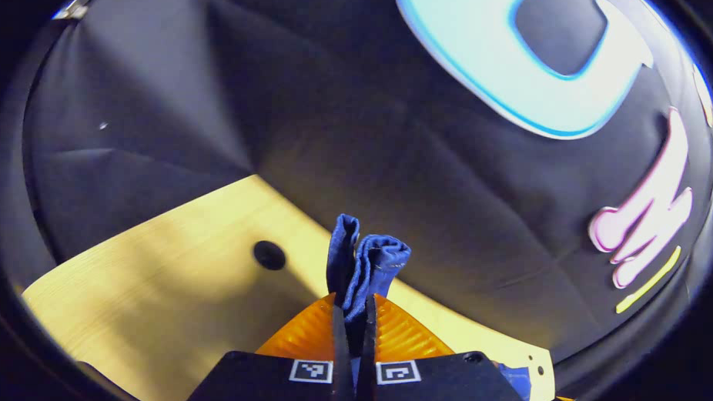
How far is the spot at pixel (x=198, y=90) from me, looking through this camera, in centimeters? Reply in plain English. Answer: In this image, the depth of the spot at pixel (x=198, y=90) is roughly 24.4 centimeters.
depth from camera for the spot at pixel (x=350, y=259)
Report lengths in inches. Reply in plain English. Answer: The camera sees the spot at pixel (x=350, y=259) at a depth of 5.5 inches.
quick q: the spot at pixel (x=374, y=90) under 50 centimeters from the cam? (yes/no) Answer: yes
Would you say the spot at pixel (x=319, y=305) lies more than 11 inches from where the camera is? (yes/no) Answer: no
